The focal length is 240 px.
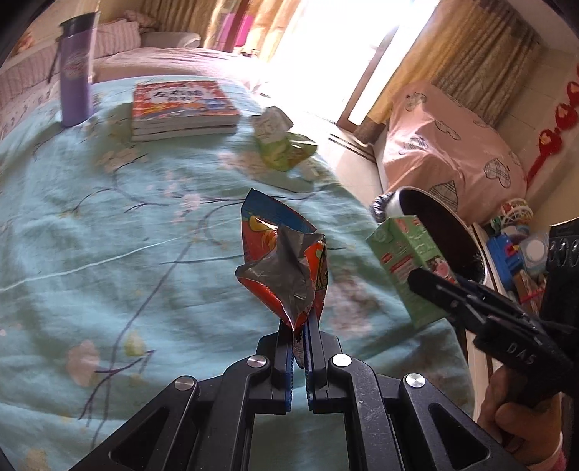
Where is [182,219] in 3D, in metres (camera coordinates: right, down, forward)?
(-0.096, -0.016, 0.197)

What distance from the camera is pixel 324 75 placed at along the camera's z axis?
2657mm

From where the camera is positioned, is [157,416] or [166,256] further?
[166,256]

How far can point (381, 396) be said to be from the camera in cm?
5.3

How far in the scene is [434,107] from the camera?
122.2 centimetres

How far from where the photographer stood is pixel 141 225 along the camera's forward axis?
17.7cm

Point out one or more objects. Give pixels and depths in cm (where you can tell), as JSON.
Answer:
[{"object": "bin", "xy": [440, 230], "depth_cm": 38.3}, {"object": "purple bottle", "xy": [77, 68]}, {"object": "crushed green carton", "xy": [281, 145], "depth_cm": 29.8}]

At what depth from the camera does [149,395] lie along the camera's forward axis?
0.325 feet

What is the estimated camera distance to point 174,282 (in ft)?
0.52

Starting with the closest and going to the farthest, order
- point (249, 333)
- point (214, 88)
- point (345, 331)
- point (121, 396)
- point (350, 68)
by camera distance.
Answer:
point (121, 396)
point (249, 333)
point (345, 331)
point (214, 88)
point (350, 68)

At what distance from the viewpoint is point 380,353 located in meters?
0.17

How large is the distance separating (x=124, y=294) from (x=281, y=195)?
184 mm

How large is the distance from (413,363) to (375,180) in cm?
156.8

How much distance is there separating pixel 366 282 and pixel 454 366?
138 millimetres

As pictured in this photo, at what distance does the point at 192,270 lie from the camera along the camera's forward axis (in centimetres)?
16.9

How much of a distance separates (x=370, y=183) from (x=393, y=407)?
5.214 ft

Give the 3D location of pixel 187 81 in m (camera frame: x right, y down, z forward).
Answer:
(-0.194, -0.296, 0.350)

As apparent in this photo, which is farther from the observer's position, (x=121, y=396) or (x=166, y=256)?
(x=166, y=256)
